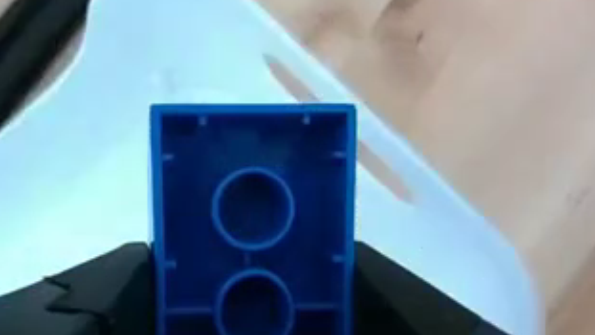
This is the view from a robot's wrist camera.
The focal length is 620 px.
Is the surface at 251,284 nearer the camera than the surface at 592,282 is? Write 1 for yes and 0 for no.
1
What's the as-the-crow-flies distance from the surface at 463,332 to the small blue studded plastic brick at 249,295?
3.2 cm
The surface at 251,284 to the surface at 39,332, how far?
4.2 cm
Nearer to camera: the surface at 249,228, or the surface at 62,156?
the surface at 249,228
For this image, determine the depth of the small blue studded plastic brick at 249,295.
9.5 cm
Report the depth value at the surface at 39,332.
5.8 cm
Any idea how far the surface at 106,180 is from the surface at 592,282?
16.9 cm
